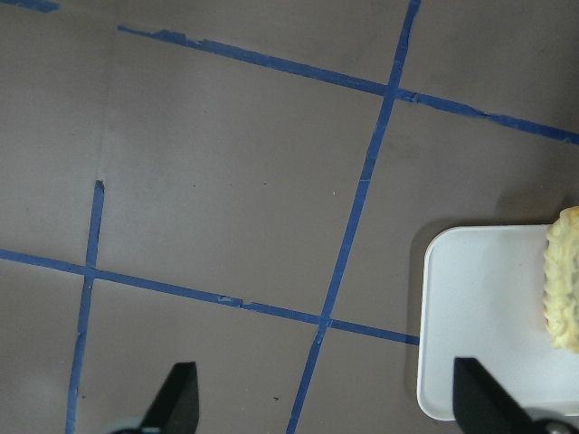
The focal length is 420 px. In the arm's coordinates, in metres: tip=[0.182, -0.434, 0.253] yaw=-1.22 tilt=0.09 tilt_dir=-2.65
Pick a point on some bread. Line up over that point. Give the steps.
Bread: at (562, 253)
Where the gripper would land: (300, 224)
Gap right in the picture ≈ 0.237 m
Gap up in the picture ≈ -0.026 m
Picture right, in the arm's axes = (cos(yaw), sin(yaw)) = (cos(-1.22), sin(-1.22)) = (0.344, -0.939)
Picture up, in the arm's axes = (-sin(yaw), cos(yaw)) = (0.939, 0.344)
Move = gap right · picture right + gap up · picture up = 0.237 · (0.344, -0.939) + (-0.026) · (0.939, 0.344) = (0.057, -0.231) m
Target = tip + move = (0.182, -0.434) + (0.057, -0.231) = (0.239, -0.665) m
Length of the move = √(0.057² + (-0.231)²) = 0.238 m
Lined up before moving (within 0.02 m)? 0.238 ≥ 0.02, so no
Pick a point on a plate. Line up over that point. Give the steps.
Plate: at (483, 270)
Where the gripper would land: (300, 224)
Gap right in the picture ≈ 0.183 m
Gap up in the picture ≈ -0.053 m
Picture right, in the arm's axes = (cos(yaw), sin(yaw)) = (cos(-1.22), sin(-1.22)) = (0.344, -0.939)
Picture up, in the arm's axes = (-sin(yaw), cos(yaw)) = (0.939, 0.344)
Move = gap right · picture right + gap up · picture up = 0.183 · (0.344, -0.939) + (-0.053) · (0.939, 0.344) = (0.013, -0.190) m
Target = tip + move = (0.182, -0.434) + (0.013, -0.190) = (0.195, -0.624) m
Length of the move = √(0.013² + (-0.190)²) = 0.190 m
Lined up before moving (within 0.02 m)? 0.190 ≥ 0.02, so no
